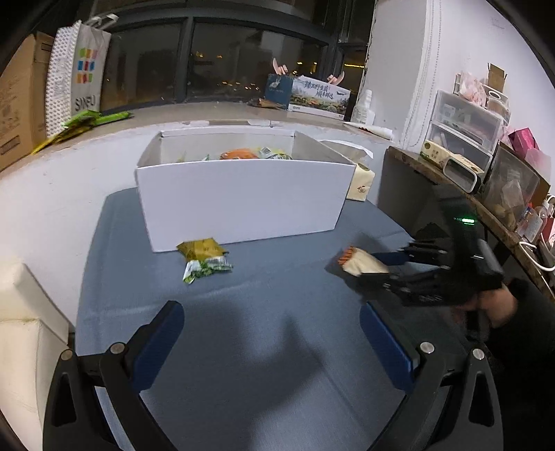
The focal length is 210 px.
Question: Distance, the surface at (x=177, y=218) to the surface at (x=329, y=386)?
Answer: A straight line from the surface at (x=177, y=218) to the surface at (x=329, y=386) would be 24.3 cm long.

Question: Depth estimate for the surface at (x=311, y=181), please.
Answer: The surface at (x=311, y=181) lies at roughly 26.7 cm from the camera.

Question: Which is further off, the surface at (x=353, y=125) or the surface at (x=215, y=226)?
Answer: Between the surface at (x=353, y=125) and the surface at (x=215, y=226), the more distant from the lens is the surface at (x=353, y=125).

Question: At what distance from the camera does the surface at (x=329, y=386) appear?
Answer: Measured from the camera, the surface at (x=329, y=386) is 16.1 cm away.

Question: Depth-wise, the surface at (x=107, y=345) or the surface at (x=177, y=218): which comes first?
Answer: Comparing the surface at (x=107, y=345) with the surface at (x=177, y=218), the nearer to the camera is the surface at (x=107, y=345).

Question: Using depth, how far is the surface at (x=353, y=125) from the surface at (x=215, y=226)?
Answer: The straight-line distance between the surface at (x=353, y=125) and the surface at (x=215, y=226) is 72.9 cm.

Question: Estimate the distance between the camera and the surface at (x=434, y=331).
Answer: The surface at (x=434, y=331) appears at a camera distance of 21.5 cm.

